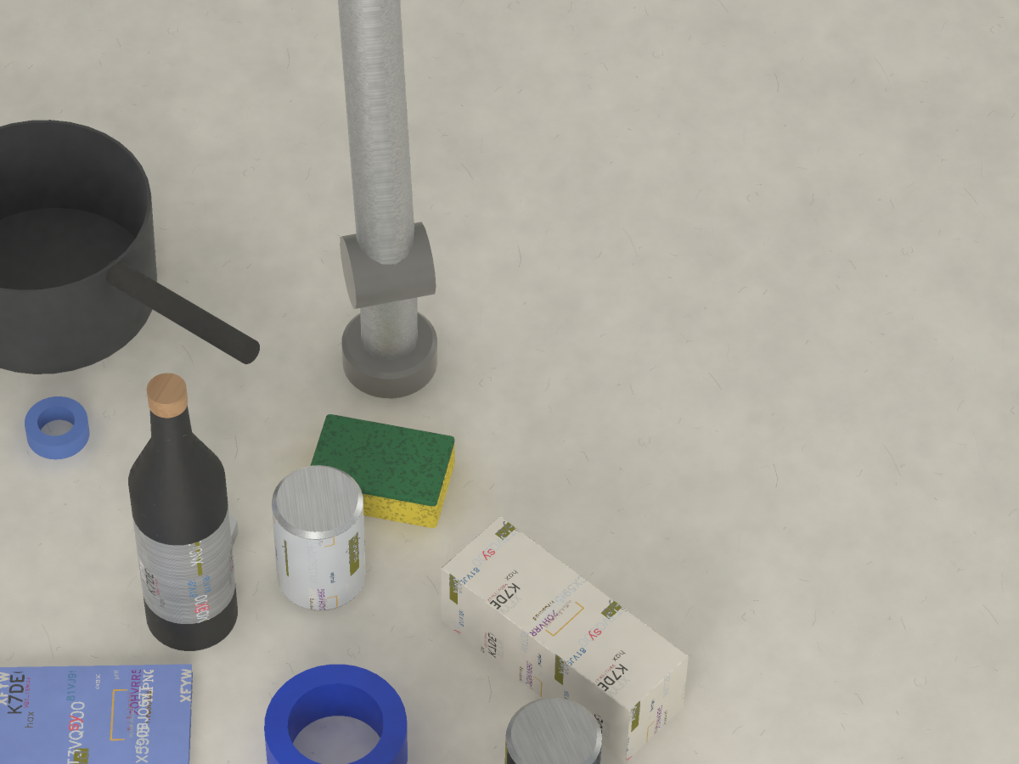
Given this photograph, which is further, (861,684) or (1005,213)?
(1005,213)

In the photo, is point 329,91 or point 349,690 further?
point 329,91

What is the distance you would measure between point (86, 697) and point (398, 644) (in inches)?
10.18

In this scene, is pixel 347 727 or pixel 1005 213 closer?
pixel 347 727

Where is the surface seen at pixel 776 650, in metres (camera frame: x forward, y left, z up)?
(2.636, -0.220, -0.221)

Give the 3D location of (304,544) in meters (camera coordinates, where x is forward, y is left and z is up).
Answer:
(2.577, 0.165, -0.131)

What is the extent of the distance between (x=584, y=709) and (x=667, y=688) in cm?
10.0

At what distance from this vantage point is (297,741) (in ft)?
8.45

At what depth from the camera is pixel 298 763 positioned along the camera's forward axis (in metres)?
2.51

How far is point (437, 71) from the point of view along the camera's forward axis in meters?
3.04

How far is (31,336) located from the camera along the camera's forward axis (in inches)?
108.70

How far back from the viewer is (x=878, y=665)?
103.48 inches

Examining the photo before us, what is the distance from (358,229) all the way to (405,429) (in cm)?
18.0

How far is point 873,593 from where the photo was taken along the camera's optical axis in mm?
2672

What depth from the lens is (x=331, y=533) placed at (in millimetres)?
2570

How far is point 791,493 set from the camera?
8.975 ft

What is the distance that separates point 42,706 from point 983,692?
76.5cm
